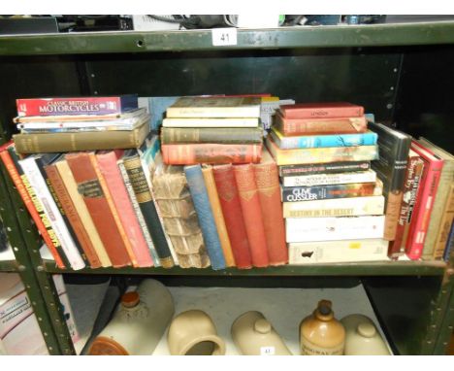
the blue hardback book at (323, 140) longest visible dimension ... 20 centimetres.
estimated width of the stoneware jar at (137, 321) ... 14 centimetres.
3D distance between the blue hardback book at (323, 140) and the dark red cloth book at (233, 215) ... 23 centimetres.
the stoneware jar at (137, 321) → the orange spine book at (272, 209) length ... 51 centimetres.
the orange spine book at (272, 209) max extent ... 23 centimetres.
the dark red cloth book at (233, 215) longest visible dimension ... 21 centimetres.
the tan cloth-bound book at (217, 215) long side ... 21 centimetres.
